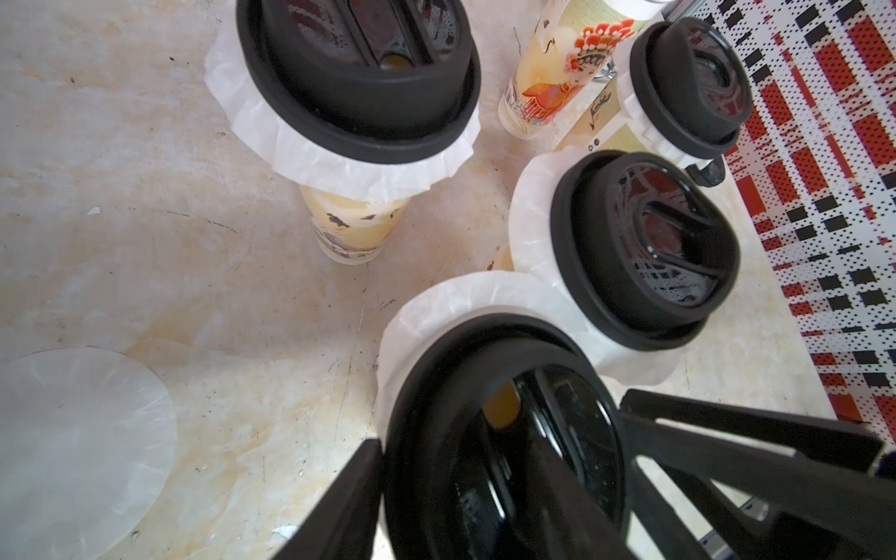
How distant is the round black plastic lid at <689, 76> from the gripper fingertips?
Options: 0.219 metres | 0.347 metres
0.219 metres

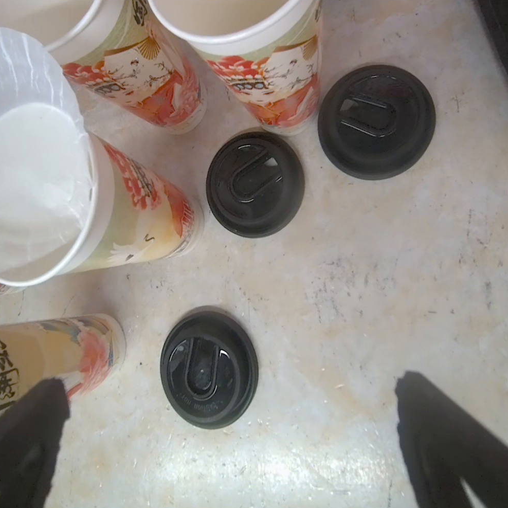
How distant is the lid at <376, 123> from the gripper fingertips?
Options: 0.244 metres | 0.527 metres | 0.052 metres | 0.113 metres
0.244 metres

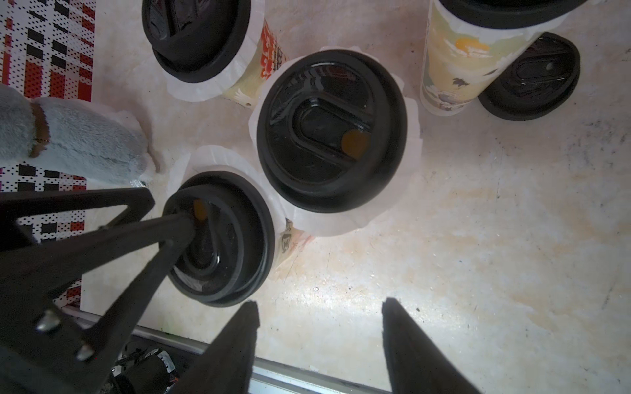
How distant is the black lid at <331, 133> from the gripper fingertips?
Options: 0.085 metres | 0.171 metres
0.085 metres

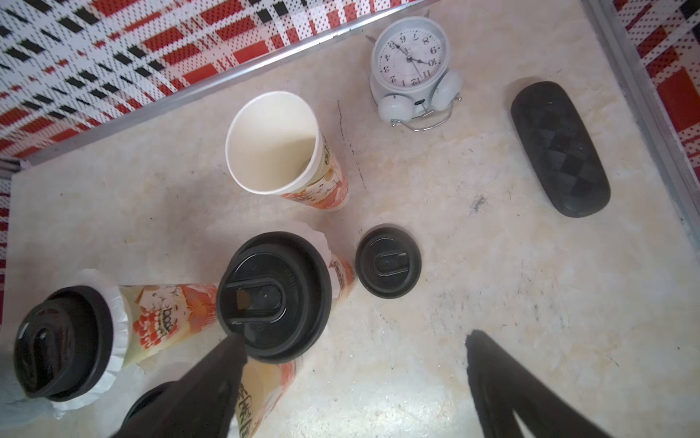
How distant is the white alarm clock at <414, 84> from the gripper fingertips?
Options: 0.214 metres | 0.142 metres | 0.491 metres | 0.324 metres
0.324 metres

